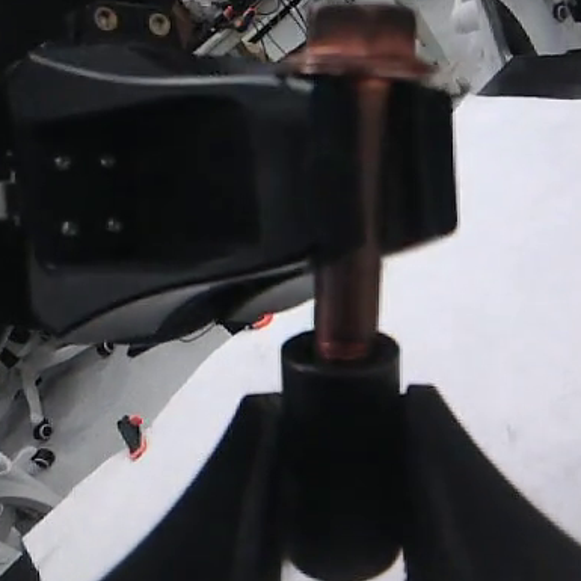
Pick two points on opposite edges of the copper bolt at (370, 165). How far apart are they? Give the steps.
Physical size ~ 3.8 cm
Edges: (358, 5), (380, 291)
Size in pixels = sqrt((380 - 358)**2 + (291 - 5)**2) = 287 px
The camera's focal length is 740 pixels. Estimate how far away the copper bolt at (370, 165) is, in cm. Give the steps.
Depth = focal length * physical size / size in pixels = 740 * 3.8 / 287 = 9.8 cm
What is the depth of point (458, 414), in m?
0.45
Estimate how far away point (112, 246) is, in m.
0.13
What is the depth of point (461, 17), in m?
1.47
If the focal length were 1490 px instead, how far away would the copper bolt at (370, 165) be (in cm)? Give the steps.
Depth = focal length * physical size / size in pixels = 1490 * 3.8 / 287 = 19.7 cm
